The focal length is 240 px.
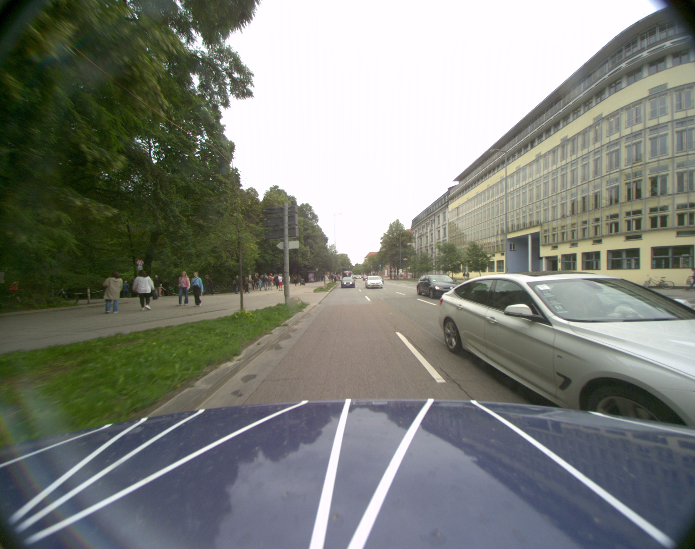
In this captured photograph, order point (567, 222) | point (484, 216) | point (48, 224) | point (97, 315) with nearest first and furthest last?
point (48, 224) < point (97, 315) < point (567, 222) < point (484, 216)

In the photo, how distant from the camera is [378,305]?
13.0 m

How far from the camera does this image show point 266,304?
1385 cm

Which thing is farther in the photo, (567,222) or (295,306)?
(567,222)

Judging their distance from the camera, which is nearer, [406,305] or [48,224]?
[48,224]

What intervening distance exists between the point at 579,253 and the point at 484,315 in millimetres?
33096

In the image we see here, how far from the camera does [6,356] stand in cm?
488

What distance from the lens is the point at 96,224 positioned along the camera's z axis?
11.9ft

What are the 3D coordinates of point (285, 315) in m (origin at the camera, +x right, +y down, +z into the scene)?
(-2.43, 1.48, 9.39)

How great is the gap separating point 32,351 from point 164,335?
224cm

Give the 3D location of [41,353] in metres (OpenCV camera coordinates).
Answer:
(-6.33, 1.56, 5.02)

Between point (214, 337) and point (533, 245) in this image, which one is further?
point (533, 245)

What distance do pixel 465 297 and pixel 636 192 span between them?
99.2ft

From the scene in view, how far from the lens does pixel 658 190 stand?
20800 millimetres

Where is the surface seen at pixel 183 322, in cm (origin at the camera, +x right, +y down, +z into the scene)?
(-579, 157, 857)

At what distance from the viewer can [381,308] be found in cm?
1161

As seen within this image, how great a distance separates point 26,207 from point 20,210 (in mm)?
66

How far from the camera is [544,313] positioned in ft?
11.2

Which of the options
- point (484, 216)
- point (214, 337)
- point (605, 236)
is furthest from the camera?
point (484, 216)

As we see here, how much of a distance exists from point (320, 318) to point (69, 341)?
22.1 ft

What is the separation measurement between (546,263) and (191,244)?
43.6m

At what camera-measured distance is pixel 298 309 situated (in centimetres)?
1101

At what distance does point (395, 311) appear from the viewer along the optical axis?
1036cm
